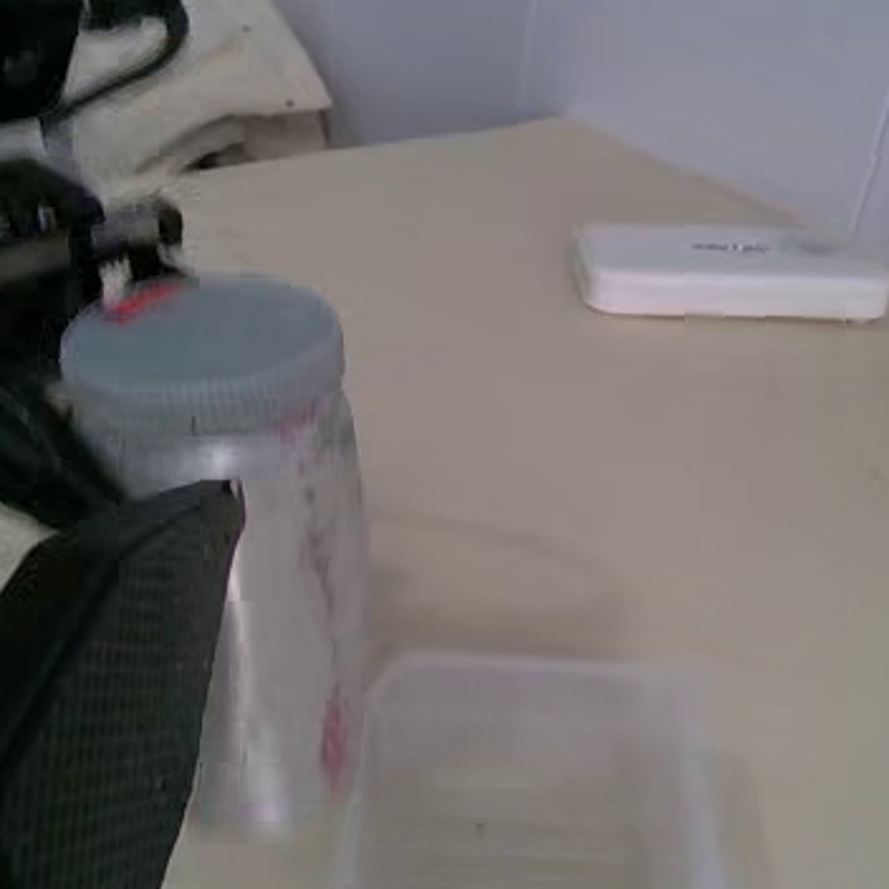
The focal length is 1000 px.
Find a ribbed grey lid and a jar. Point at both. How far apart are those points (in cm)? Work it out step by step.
Ribbed grey lid: at (127, 352), depth: about 19.7 cm
Jar: at (195, 377), depth: about 19.1 cm
Offset in the image plane: about 1.7 cm
Depth offset = 19.7 - 19.1 = 0.6 cm
Distance = sqrt(offset in the image plane^2 + depth offset^2) = sqrt(1.7^2 + 0.6^2) = 1.8 cm
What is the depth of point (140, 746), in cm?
7.6
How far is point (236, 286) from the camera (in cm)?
22.6
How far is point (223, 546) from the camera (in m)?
0.10
